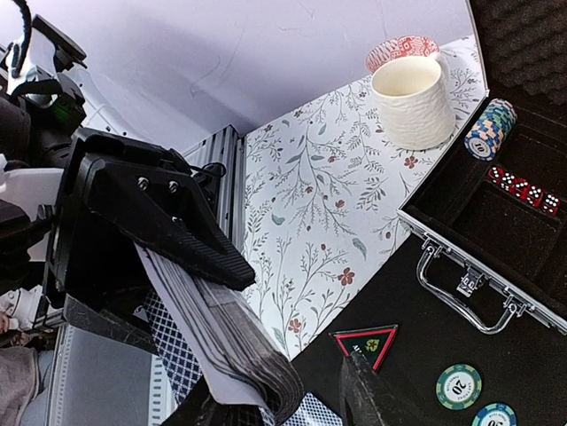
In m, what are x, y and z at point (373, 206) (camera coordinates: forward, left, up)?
(0.346, -0.104, 0.006)

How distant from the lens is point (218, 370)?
0.070 meters

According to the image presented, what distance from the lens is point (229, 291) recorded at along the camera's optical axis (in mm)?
108

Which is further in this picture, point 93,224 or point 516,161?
point 516,161

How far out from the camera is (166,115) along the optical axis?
608 mm

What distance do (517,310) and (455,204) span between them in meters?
0.127

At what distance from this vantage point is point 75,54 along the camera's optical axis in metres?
0.336

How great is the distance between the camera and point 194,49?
0.499m

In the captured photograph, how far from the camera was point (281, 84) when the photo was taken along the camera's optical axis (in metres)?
0.570

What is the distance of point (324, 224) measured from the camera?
369 mm

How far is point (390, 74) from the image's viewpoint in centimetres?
34.2

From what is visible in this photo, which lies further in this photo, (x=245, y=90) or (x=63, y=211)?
(x=245, y=90)

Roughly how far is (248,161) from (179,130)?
0.233 meters

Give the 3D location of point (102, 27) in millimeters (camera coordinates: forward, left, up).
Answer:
(434, 352, 353)

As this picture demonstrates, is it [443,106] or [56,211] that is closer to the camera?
[56,211]

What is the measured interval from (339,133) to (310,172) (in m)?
0.080

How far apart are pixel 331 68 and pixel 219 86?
0.228 meters

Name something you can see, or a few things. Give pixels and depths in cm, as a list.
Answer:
- white mug (413, 103): 29.7 cm
- red-edged triangle (366, 342): 26.1 cm
- open silver case (495, 222): 24.9 cm
